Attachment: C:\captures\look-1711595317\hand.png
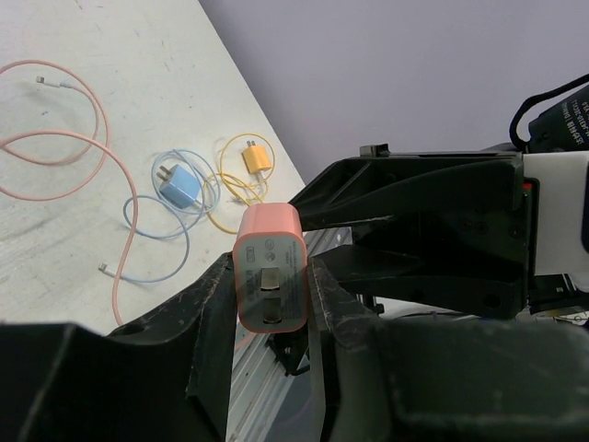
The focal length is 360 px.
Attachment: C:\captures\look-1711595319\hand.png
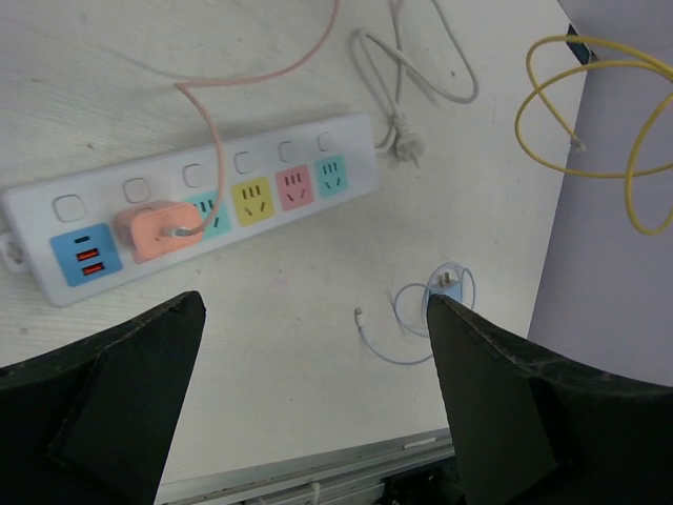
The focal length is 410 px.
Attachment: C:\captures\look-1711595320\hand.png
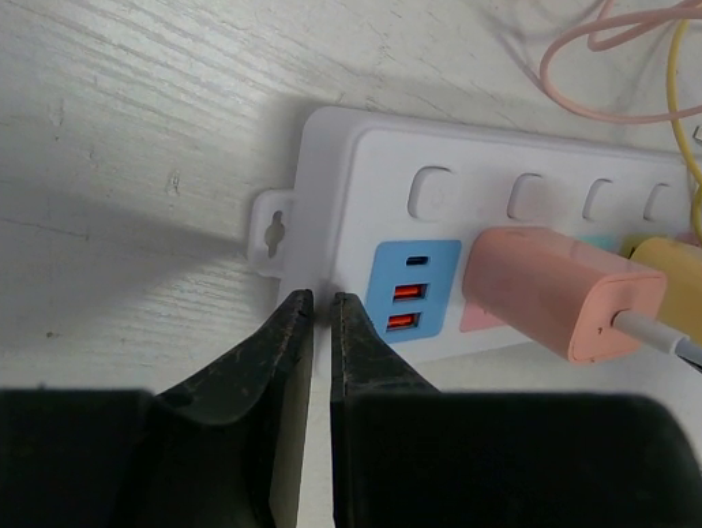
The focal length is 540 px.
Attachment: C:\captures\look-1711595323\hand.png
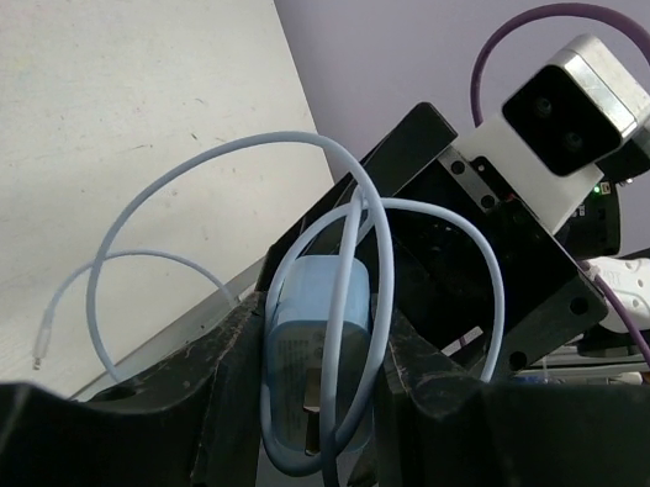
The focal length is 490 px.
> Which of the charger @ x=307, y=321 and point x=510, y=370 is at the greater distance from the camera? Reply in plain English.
Looks like point x=510, y=370.
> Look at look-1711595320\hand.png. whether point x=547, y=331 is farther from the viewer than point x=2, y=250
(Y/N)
Y.
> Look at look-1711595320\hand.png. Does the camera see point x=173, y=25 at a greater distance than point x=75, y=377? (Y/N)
N.
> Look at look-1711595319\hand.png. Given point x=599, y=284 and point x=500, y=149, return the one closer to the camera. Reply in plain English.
That would be point x=500, y=149.
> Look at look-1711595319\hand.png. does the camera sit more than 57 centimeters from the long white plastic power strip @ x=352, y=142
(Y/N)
N.
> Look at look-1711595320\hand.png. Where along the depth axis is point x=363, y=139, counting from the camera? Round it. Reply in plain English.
I'd say 14 centimeters.
